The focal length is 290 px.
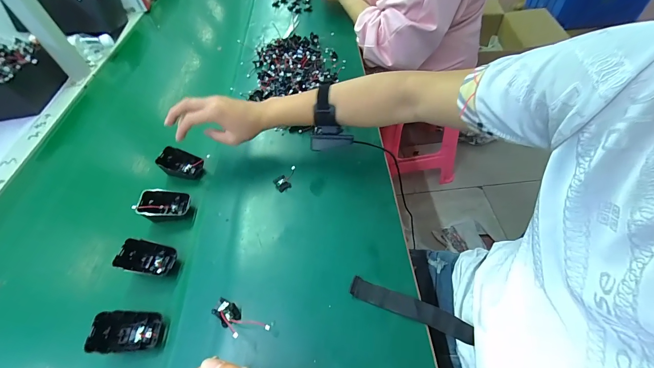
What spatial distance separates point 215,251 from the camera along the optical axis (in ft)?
1.357

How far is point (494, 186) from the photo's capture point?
1.303 metres

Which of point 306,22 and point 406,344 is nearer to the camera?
point 406,344

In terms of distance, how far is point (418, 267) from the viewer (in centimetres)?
51.0

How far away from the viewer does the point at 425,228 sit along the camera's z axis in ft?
3.972

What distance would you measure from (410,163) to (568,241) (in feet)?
3.239

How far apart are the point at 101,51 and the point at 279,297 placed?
3.088 feet

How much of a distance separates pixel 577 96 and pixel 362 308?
298mm

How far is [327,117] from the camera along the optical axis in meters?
0.450

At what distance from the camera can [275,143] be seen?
1.850ft

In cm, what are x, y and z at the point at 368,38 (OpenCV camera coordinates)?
(10.6, -37.3, 74.5)

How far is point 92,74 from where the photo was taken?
79.9cm

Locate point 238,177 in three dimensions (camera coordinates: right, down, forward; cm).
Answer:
(-15.4, -1.0, 50.2)

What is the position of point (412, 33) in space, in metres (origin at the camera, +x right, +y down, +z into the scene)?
(0.200, -0.352, 0.678)

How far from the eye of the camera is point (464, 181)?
1315 mm

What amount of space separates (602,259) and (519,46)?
1.930 metres

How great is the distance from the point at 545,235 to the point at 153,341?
45.8cm

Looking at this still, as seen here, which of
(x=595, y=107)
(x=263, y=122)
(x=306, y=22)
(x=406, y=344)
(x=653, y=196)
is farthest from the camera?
(x=306, y=22)

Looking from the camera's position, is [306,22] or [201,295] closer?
[201,295]

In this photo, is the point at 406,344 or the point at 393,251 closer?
the point at 406,344

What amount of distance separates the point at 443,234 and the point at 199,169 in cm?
99.9

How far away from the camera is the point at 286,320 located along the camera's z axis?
1.167ft

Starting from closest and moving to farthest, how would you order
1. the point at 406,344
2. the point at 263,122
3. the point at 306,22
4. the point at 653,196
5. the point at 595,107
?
1. the point at 653,196
2. the point at 595,107
3. the point at 406,344
4. the point at 263,122
5. the point at 306,22
